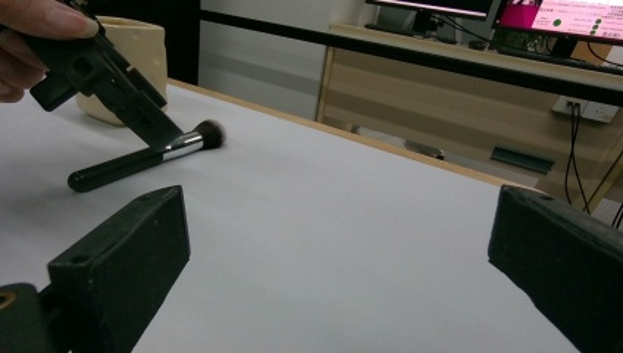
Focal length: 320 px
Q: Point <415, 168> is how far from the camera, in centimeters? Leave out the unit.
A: 39.8
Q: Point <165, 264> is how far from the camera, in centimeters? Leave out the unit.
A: 7.7
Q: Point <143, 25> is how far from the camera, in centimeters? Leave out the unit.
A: 38.5
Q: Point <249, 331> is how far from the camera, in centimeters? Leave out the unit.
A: 16.5
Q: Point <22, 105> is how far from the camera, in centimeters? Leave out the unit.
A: 38.4
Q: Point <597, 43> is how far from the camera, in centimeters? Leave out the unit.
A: 128.0
